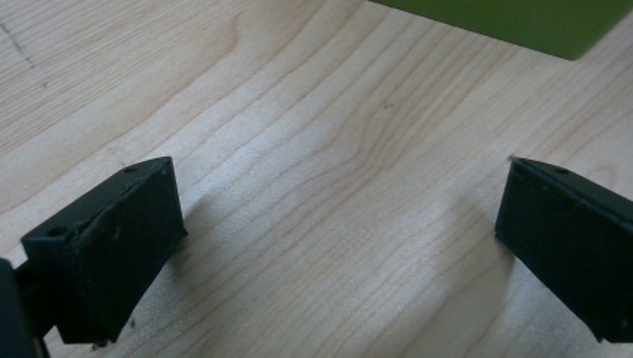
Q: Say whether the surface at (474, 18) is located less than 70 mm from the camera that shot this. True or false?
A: False
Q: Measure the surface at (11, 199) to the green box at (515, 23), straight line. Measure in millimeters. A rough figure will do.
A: 176 mm
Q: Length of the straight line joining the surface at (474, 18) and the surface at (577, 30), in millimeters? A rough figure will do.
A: 32 mm
